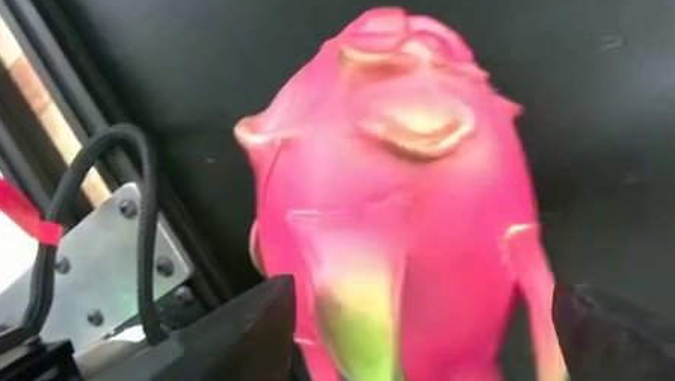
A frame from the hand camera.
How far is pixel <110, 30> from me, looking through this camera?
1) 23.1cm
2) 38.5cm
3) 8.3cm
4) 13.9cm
1) 23.1cm

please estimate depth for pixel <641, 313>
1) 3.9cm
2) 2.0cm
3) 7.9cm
3) 7.9cm

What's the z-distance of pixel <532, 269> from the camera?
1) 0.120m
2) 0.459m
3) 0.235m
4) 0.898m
1) 0.120m

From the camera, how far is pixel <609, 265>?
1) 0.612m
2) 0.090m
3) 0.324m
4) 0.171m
4) 0.171m

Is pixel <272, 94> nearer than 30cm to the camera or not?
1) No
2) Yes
2) Yes

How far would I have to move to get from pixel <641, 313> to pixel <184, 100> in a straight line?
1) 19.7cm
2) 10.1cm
1) 19.7cm

